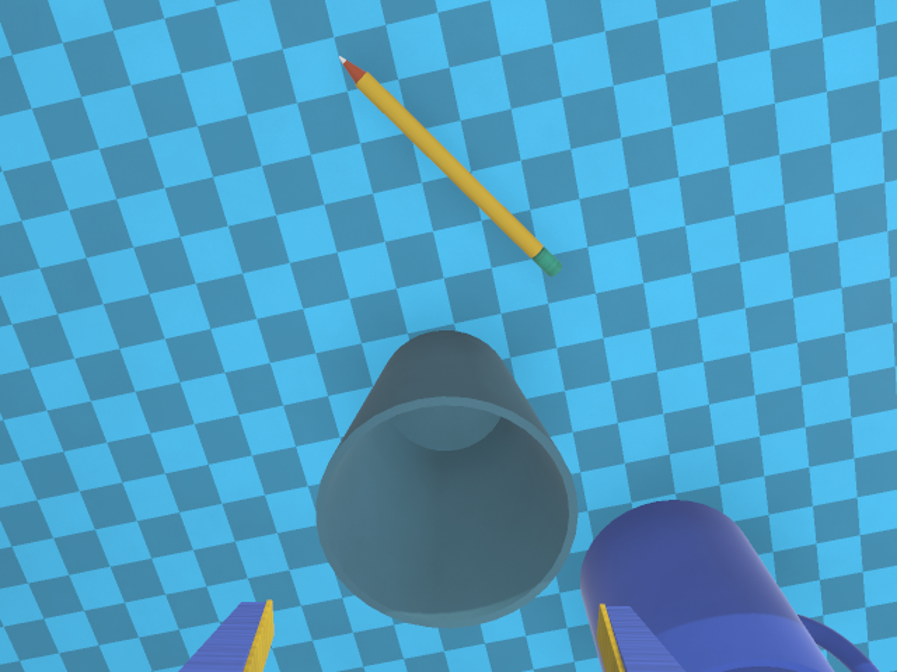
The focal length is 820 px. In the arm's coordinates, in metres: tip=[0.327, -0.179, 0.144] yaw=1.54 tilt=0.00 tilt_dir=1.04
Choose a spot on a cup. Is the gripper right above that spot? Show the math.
Cup: pixel (446, 490)
Where the gripper would land: (438, 400)
Gap right in the image ≈ 0.004 m
Gap up in the image ≈ -0.073 m
Image right, in the arm's axes = (cos(yaw), sin(yaw)) = (cos(1.54), sin(1.54)) = (0.031, 1.000)
Image up, in the arm's axes = (-sin(yaw), cos(yaw)) = (-1.000, 0.031)
Move = gap right × image right + gap up × image up = 0.004 × (0.031, 1.000) + (-0.073) × (-1.000, 0.031) = (0.073, 0.002) m
Goal = tip + move = (0.327, -0.179) + (0.073, 0.002) = (0.400, -0.177) m
Distance to move = √(0.073² + 0.002²) = 0.073 m
Lined up (within 0.02 m)? 0.073 ≥ 0.02, so no
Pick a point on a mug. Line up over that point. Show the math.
Mug: pixel (704, 594)
Where the gripper would land: (438, 400)
Gap right in the image ≈ 0.106 m
Gap up in the image ≈ -0.096 m
Image right, in the arm's axes = (cos(yaw), sin(yaw)) = (cos(1.54), sin(1.54)) = (0.031, 1.000)
Image up, in the arm's axes = (-sin(yaw), cos(yaw)) = (-1.000, 0.031)
Move = gap right × image right + gap up × image up = 0.106 × (0.031, 1.000) + (-0.096) × (-1.000, 0.031) = (0.099, 0.103) m
Goal = tip + move = (0.327, -0.179) + (0.099, 0.103) = (0.426, -0.076) m
Distance to move = √(0.099² + 0.103²) = 0.143 m
Lined up before the move (within 0.02 m)? 0.143 ≥ 0.02, so no
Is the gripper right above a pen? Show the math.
Pen: pixel (453, 168)
Where the gripper would land: (438, 400)
Gap right in the image ≈ 0.005 m
Gap up in the image ≈ 0.060 m
Image right, in the arm's axes = (cos(yaw), sin(yaw)) = (cos(1.54), sin(1.54)) = (0.031, 1.000)
Image up, in the arm's axes = (-sin(yaw), cos(yaw)) = (-1.000, 0.031)
Move = gap right × image right + gap up × image up = 0.005 × (0.031, 1.000) + 0.060 × (-1.000, 0.031) = (-0.060, 0.007) m
Goal = tip + move = (0.327, -0.179) + (-0.060, 0.007) = (0.267, -0.172) m
Distance to move = √((-0.060)² + 0.007²) = 0.060 m
Lined up (within 0.02 m)? 0.060 ≥ 0.02, so no
